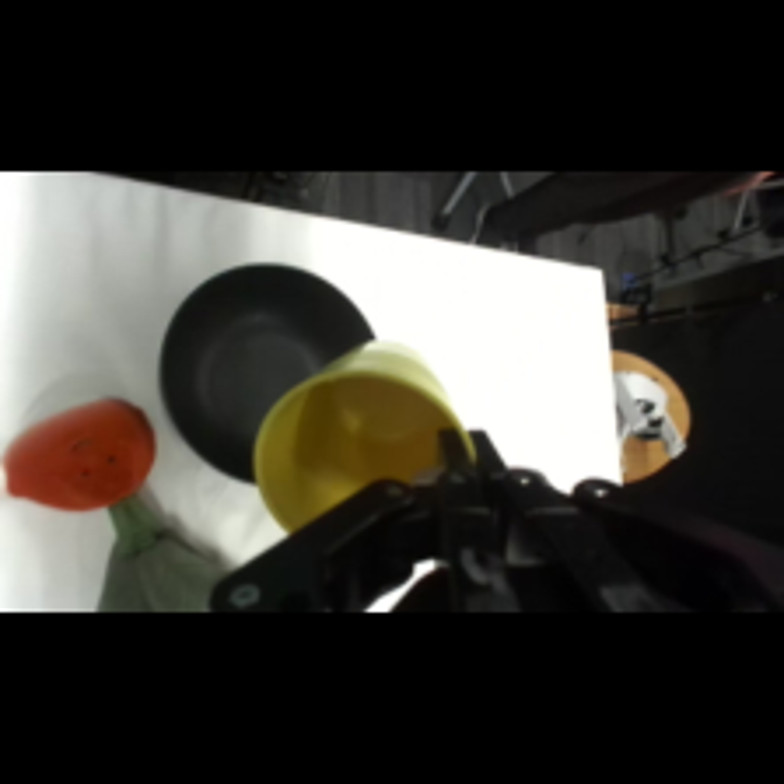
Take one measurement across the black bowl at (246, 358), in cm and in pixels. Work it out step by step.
Actual size ≈ 15.8 cm
Opposite edges: (183, 431), (313, 275)
Size in pixels = √((313 − 183)² + (431 − 275)²) = 203 px
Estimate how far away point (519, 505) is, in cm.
10.3
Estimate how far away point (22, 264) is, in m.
0.30
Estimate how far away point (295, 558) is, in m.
0.09
